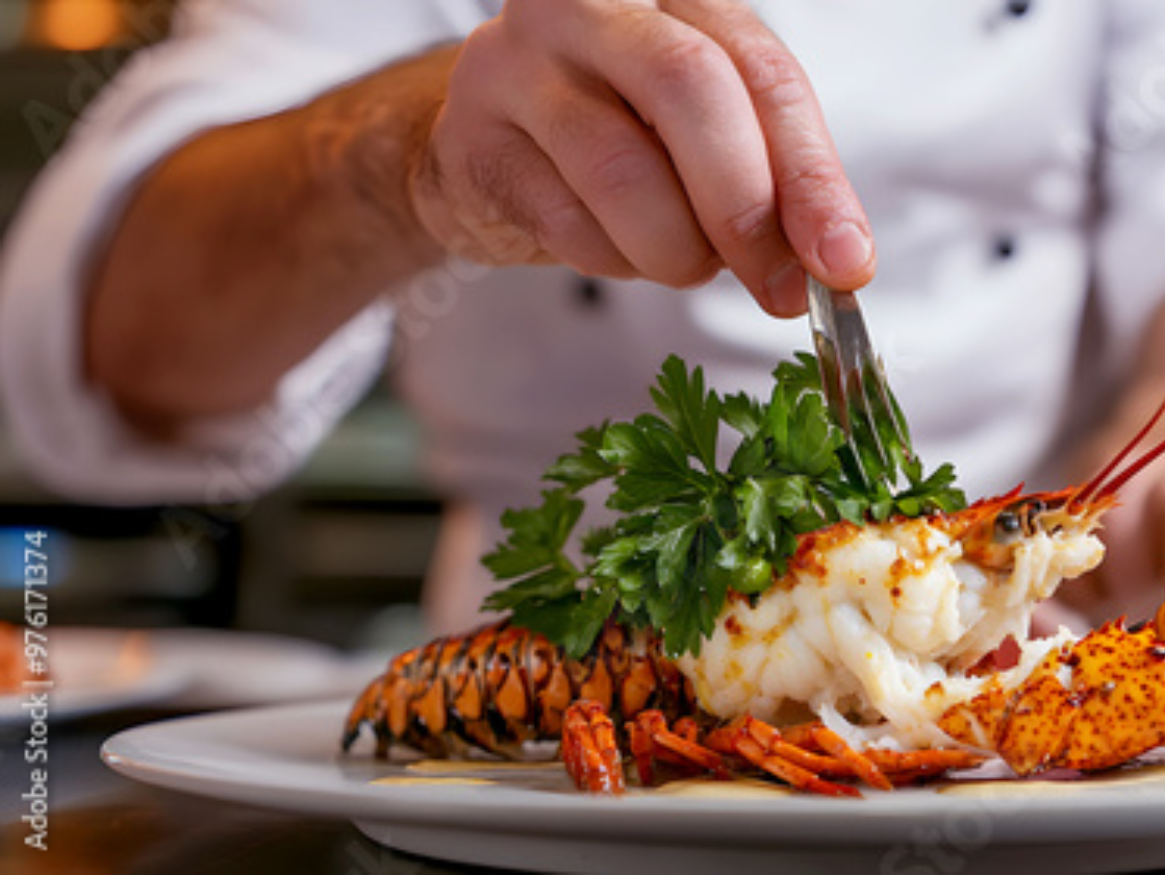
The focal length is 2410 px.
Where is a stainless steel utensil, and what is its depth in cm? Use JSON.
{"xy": [857, 379], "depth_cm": 66.3}
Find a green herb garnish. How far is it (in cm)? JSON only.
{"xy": [698, 510], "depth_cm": 66.5}
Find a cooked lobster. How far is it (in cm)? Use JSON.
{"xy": [954, 639], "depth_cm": 66.2}
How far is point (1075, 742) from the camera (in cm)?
63.4
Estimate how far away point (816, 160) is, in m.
0.646
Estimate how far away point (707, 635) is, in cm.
66.2
